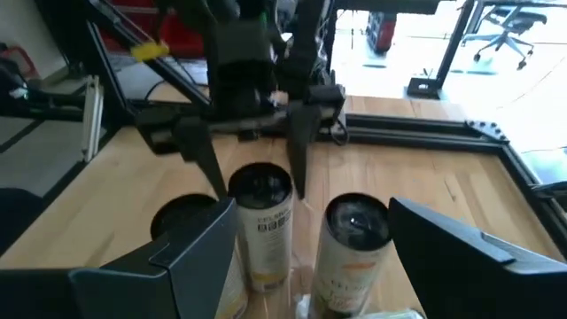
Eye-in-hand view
the can at (260,190) forward distance from tips along the gripper's axis: 4.2 in.
side offset from the fingertips to the can at (260,190): Left 1.3 in.
